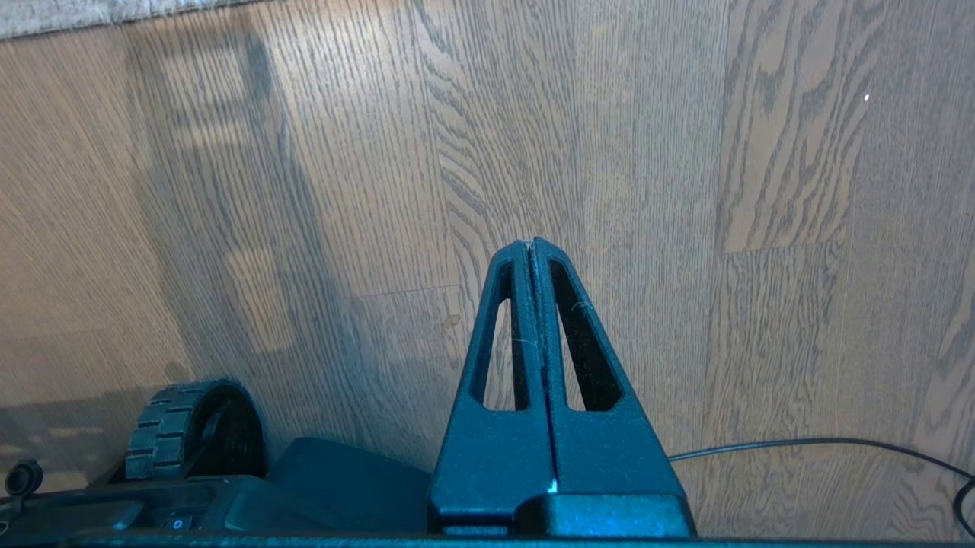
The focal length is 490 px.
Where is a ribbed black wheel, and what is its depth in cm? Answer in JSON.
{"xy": [198, 419], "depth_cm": 46.1}
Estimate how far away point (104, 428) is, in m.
0.580
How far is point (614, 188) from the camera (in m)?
0.450
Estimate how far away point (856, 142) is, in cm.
43.4
